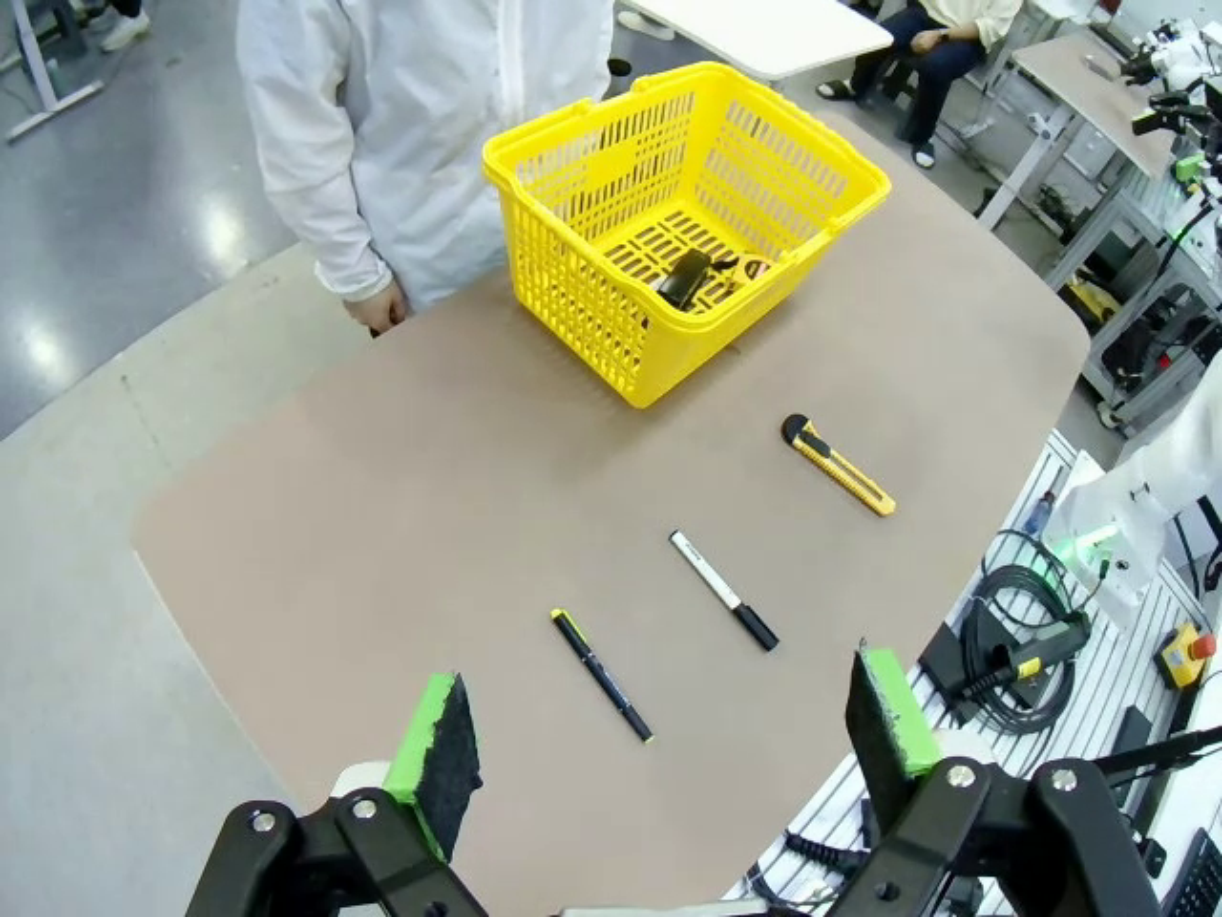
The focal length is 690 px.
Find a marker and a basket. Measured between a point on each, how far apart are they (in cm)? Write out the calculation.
Marker: at (739, 610), depth ≈ 59.4 cm
Basket: at (701, 161), depth ≈ 77.0 cm
Difference across the image ≈ 49.2 cm
Depth difference = 77.0 - 59.4 = 17.6 cm
Straight-line distance = √(difference across the image² + depth difference²) = √(49.2² + 17.6²) = 52.3 cm
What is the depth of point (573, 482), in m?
0.629
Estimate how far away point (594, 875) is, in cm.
47.7
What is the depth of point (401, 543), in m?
0.575
